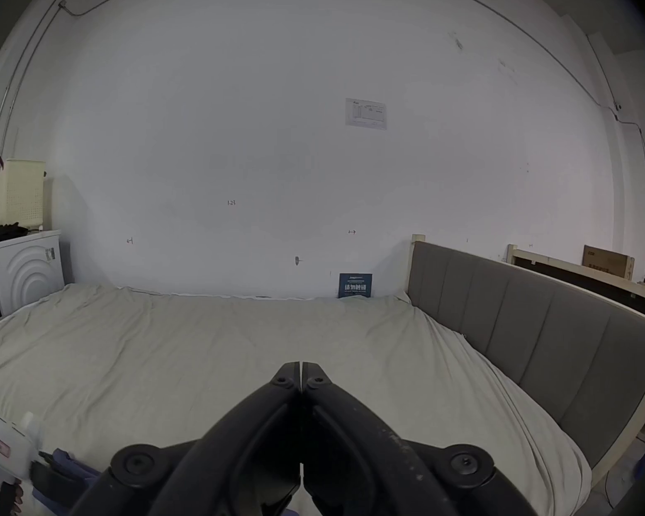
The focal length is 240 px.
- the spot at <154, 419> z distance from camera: 32.1 cm.
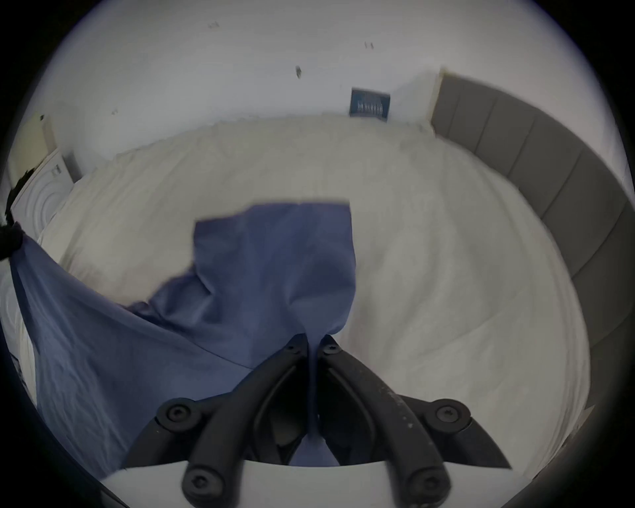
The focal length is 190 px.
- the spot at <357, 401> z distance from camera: 5.1 cm.
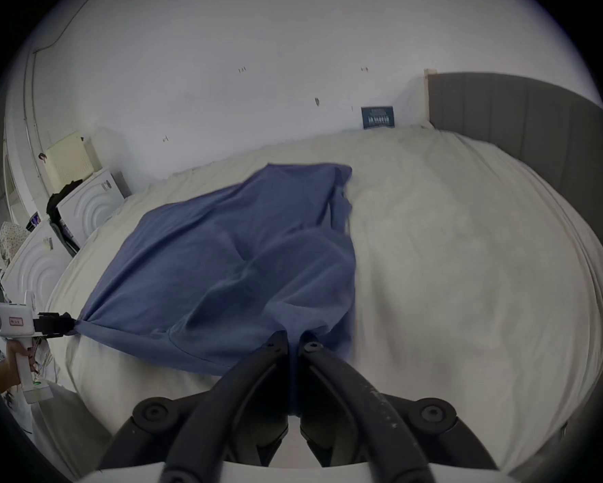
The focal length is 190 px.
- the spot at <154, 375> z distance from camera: 14.8 cm.
